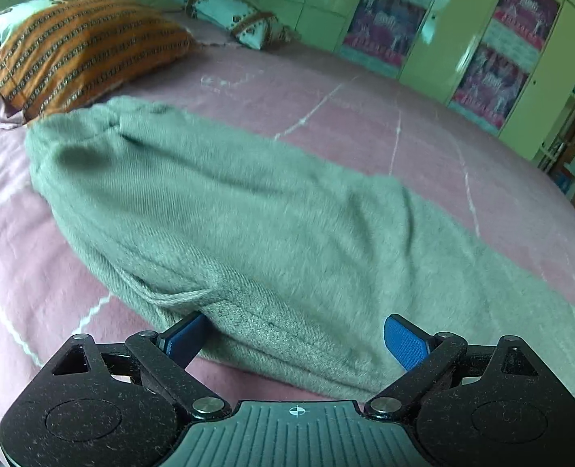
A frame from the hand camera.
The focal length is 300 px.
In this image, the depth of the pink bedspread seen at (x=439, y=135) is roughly 645 millimetres.
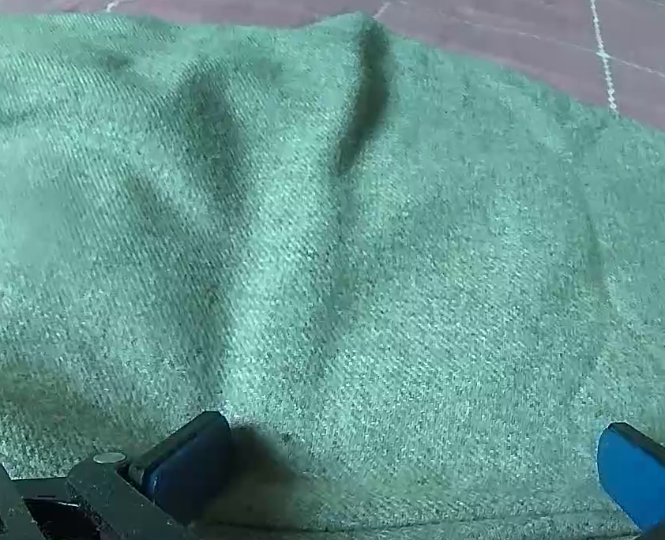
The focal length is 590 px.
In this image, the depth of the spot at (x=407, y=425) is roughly 147 millimetres.
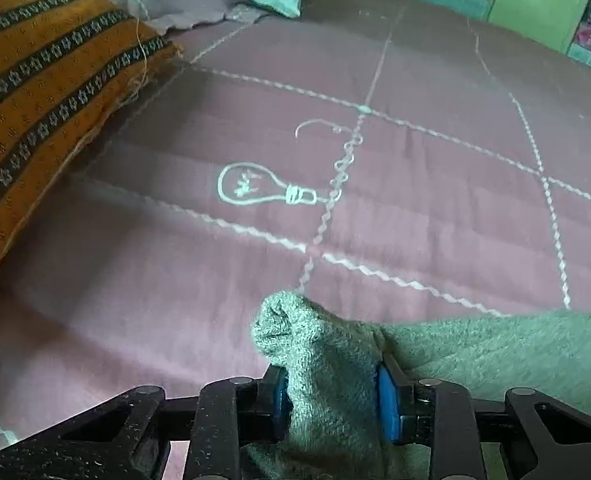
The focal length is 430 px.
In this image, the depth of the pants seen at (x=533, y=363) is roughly 159 millimetres.
